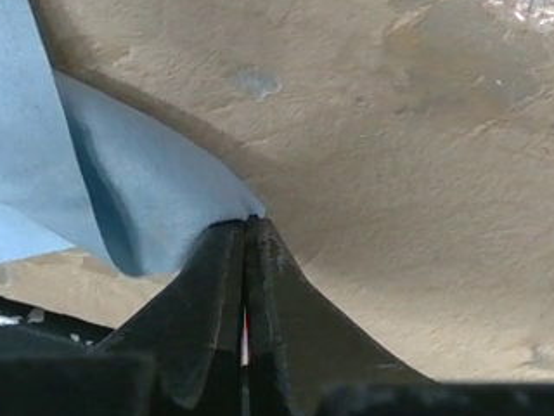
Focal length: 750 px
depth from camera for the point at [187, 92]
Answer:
Close to 14.1 centimetres.
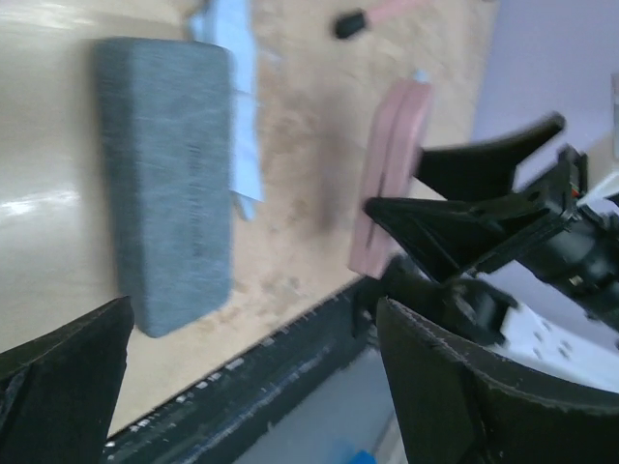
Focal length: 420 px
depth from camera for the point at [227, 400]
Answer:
Close to 35.8 centimetres.
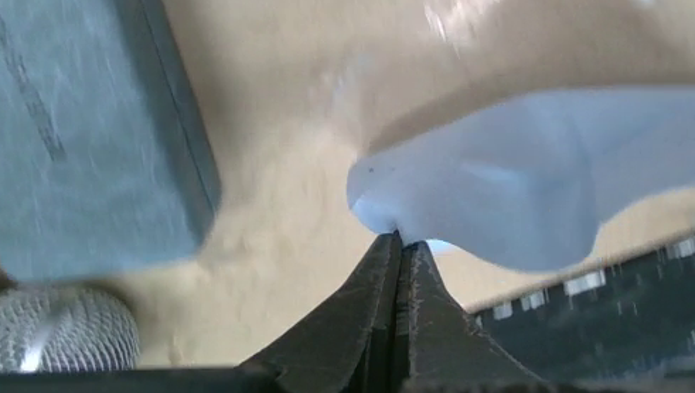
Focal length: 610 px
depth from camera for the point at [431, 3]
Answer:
Close to 19.4 centimetres.
